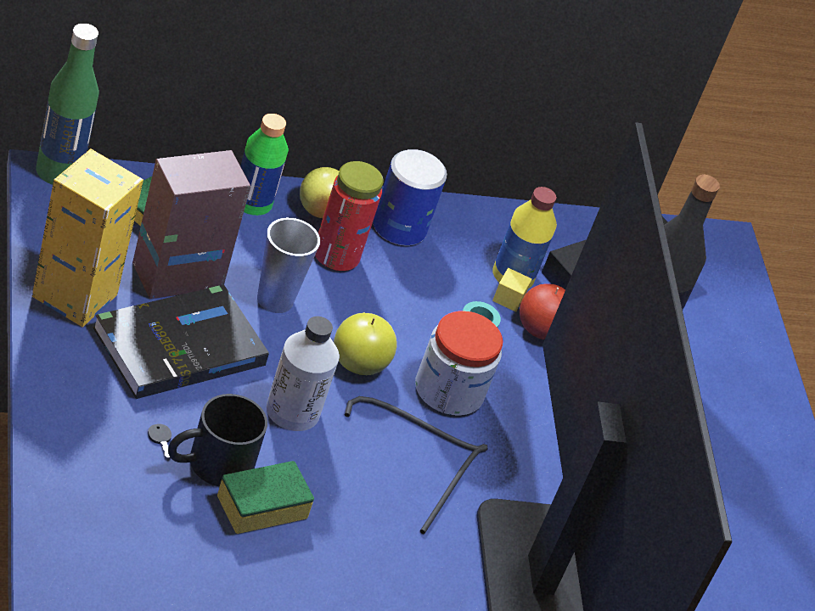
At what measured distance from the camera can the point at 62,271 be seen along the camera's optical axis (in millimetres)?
2710

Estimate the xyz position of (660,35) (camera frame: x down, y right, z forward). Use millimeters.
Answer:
(-397, 372, 3352)

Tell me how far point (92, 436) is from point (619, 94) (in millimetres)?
1146

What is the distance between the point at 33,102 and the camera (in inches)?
129.86

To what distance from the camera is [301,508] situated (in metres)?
2.602

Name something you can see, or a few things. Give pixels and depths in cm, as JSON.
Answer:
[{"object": "jar", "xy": [349, 215], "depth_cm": 285.2}, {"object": "bottle", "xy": [528, 236], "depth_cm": 291.7}]

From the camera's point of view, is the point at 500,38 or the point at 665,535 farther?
the point at 500,38

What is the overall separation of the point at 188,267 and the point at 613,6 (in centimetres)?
85.2

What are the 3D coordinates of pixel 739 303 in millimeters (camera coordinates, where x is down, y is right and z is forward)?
(-3, 447, 3074)

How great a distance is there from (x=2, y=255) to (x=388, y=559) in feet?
3.749

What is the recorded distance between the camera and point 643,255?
246.5 centimetres

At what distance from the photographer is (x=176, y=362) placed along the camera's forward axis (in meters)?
2.714

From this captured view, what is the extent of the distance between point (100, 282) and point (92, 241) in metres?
0.080

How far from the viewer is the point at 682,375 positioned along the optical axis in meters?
2.300

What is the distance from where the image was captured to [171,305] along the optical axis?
277.9cm

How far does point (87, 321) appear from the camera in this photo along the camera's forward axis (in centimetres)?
275.2

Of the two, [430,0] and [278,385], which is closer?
[278,385]

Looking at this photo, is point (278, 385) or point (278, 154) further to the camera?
point (278, 154)
